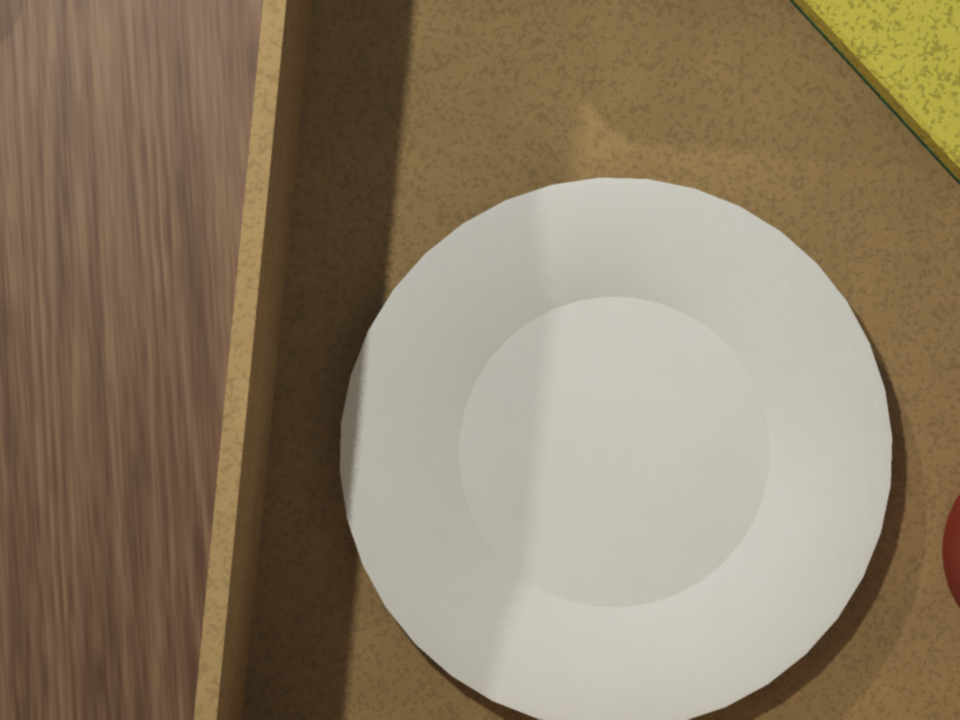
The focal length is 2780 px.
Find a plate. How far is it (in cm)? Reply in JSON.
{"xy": [615, 452], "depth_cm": 100.4}
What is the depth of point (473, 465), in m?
1.00
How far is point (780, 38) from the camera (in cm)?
100.4
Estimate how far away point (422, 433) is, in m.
1.00
